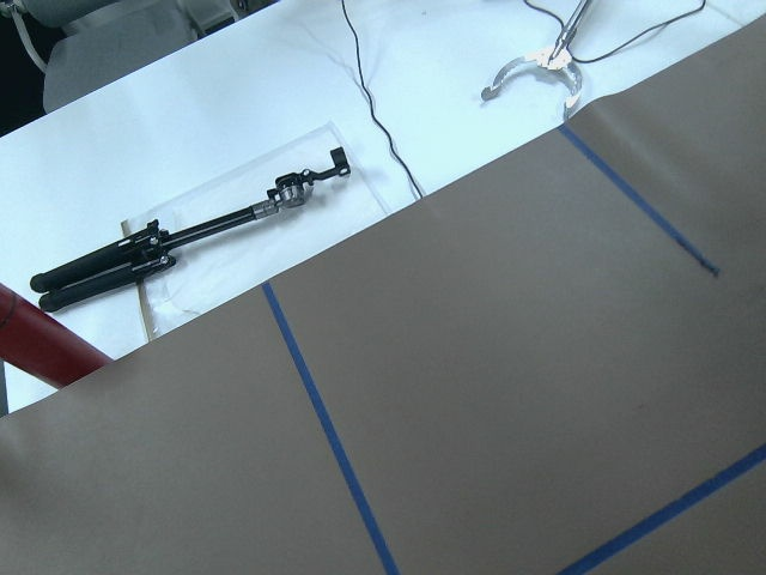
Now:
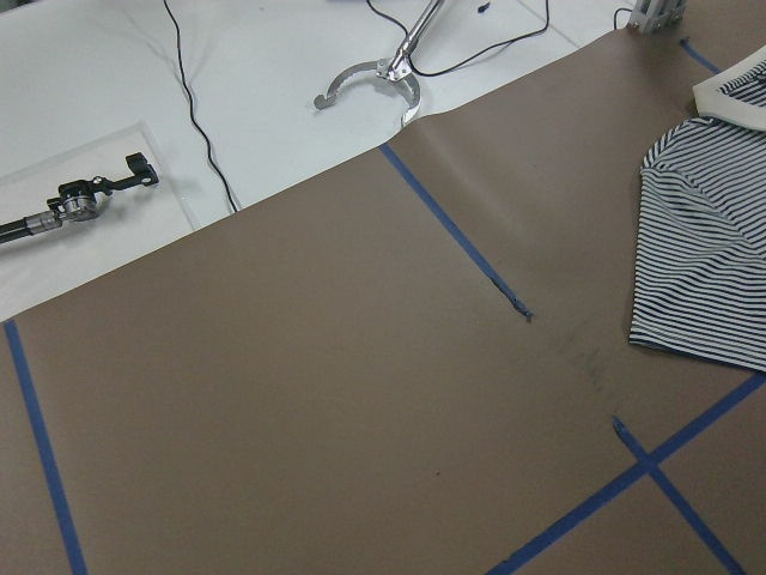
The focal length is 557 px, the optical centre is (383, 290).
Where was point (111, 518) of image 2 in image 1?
[366, 433]
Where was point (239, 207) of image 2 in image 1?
[426, 190]
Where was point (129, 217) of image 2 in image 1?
[329, 203]
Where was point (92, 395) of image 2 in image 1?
[338, 340]
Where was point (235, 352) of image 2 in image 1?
[449, 306]
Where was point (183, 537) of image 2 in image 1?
[425, 449]
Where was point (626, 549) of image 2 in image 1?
out of view
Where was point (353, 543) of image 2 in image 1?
[570, 459]
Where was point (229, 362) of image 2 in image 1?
[445, 314]
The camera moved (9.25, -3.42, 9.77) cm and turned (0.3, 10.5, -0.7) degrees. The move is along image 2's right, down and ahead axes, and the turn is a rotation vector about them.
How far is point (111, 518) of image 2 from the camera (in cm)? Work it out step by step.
Same point in image 1: (366, 433)
Lens distortion: small
Without the rotation = (366, 433) rotated by (-0.3, -10.5, 0.7) degrees = (260, 439)
Disparity in x = 260 - 111 = 149 px
Pixels from centre = 260 - 383 = -123 px
Depth = (focal length * move right - pixels from centre * move ahead) / disparity = (557 * 9.25 - (-123) * 9.77) / 149 = (5152.25 - (-1201.71)) / 149 = 6353.96 / 149 = 42.6 cm
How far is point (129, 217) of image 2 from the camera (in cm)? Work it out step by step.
Same point in image 1: (329, 203)
Lens distortion: small
Without the rotation = (329, 203) rotated by (-0.3, -10.5, 0.7) degrees = (224, 202)
Disparity in x = 224 - 129 = 95 px
Pixels from centre = 224 - 383 = -159 px
Depth = (focal length * move right - pixels from centre * move ahead) / disparity = (557 * 9.25 - (-159) * 9.77) / 95 = (5152.25 - (-1553.43)) / 95 = 6705.68 / 95 = 70.6 cm
